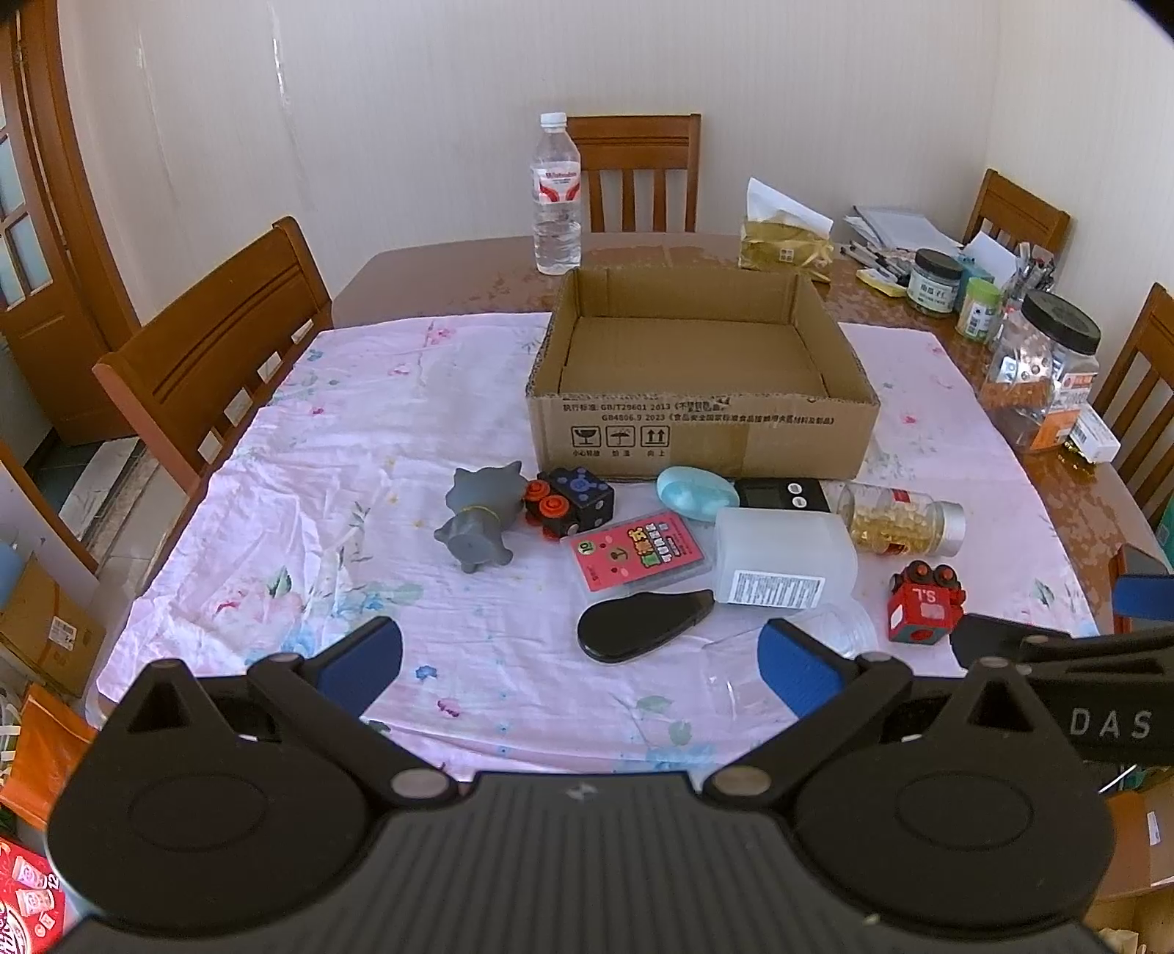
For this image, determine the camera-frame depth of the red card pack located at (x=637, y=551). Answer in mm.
The depth is 353 mm.
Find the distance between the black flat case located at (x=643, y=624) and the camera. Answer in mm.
Estimated at 313 mm.
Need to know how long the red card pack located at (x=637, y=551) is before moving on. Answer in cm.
I'd put the red card pack located at (x=637, y=551) at 7.8 cm.
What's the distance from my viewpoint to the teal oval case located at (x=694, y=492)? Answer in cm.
I'd estimate 36.0 cm.
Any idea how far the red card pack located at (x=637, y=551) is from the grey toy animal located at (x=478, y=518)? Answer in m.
Approximately 0.104 m.
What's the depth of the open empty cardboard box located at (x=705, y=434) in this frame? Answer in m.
Depth: 0.373 m.
